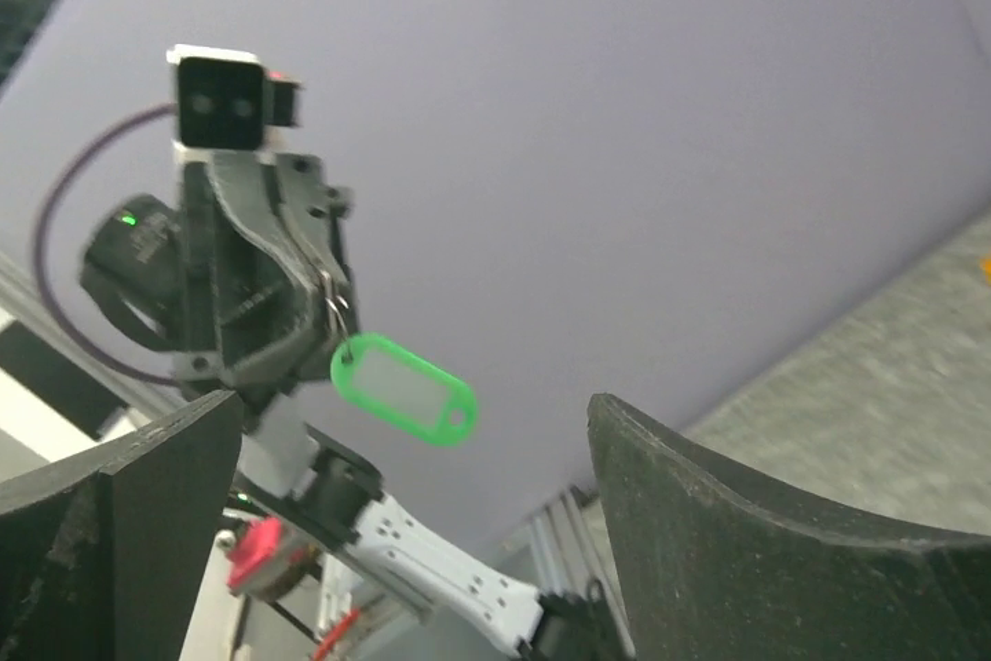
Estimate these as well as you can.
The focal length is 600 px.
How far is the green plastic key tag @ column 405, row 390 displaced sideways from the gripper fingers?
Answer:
0.3 cm to the left
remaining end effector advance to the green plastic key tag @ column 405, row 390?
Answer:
1.7 cm
